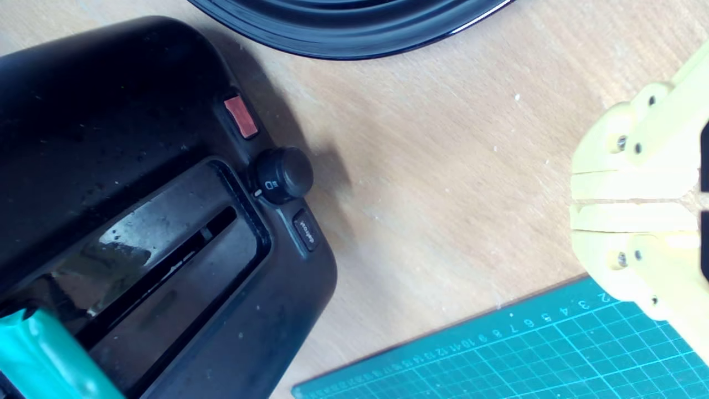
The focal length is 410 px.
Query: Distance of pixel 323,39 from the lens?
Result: The depth is 24.7 cm.
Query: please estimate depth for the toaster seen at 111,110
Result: 19.8 cm.
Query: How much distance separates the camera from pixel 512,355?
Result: Looks like 33.7 cm.
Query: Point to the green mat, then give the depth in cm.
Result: 498,354, 34.3 cm
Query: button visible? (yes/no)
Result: Yes
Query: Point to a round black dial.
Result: 283,174
